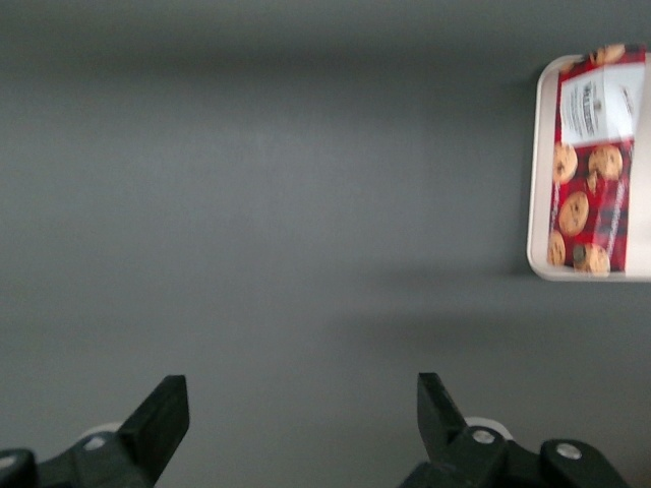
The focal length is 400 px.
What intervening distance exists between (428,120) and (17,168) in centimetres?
56.1

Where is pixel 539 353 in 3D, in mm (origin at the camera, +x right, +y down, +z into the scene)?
(285, 140, 529)

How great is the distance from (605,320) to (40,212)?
2.576 feet

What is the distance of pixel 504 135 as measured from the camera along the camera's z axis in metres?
0.491

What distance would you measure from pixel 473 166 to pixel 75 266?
1.850ft

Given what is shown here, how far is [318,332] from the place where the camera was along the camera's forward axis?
54.8 cm

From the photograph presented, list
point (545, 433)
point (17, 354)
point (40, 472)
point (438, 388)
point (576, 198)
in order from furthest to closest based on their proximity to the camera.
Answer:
point (17, 354) > point (545, 433) > point (576, 198) > point (438, 388) > point (40, 472)

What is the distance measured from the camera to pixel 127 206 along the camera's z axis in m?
0.541

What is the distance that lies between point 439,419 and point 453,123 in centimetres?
45.0

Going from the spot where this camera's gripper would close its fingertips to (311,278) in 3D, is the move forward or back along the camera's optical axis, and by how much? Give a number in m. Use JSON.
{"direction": "forward", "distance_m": 0.373}

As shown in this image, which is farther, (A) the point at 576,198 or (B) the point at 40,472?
(A) the point at 576,198

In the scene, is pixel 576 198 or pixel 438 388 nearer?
pixel 438 388

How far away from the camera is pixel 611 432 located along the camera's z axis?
539 mm

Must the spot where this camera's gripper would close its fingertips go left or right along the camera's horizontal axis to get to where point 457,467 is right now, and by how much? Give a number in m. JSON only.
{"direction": "right", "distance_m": 0.041}

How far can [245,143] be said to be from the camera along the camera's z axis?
1.694 feet

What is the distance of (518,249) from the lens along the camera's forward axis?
51.0 cm

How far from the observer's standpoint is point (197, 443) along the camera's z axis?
1.933 ft

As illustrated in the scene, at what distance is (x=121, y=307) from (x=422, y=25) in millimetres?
552

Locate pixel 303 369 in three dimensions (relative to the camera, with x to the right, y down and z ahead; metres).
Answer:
(-0.035, 0.170, 0.558)

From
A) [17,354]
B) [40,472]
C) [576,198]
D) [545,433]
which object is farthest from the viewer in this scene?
[17,354]

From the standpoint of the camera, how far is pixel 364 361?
549 millimetres

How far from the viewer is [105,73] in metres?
0.516

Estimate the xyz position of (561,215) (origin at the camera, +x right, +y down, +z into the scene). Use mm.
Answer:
(284, -42, 478)

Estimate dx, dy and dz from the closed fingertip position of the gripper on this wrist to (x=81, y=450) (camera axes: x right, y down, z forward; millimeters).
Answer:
(-51, -1, -63)

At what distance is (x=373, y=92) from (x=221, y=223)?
0.263 meters

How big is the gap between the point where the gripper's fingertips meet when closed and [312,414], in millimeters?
445

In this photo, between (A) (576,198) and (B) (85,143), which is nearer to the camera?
(A) (576,198)
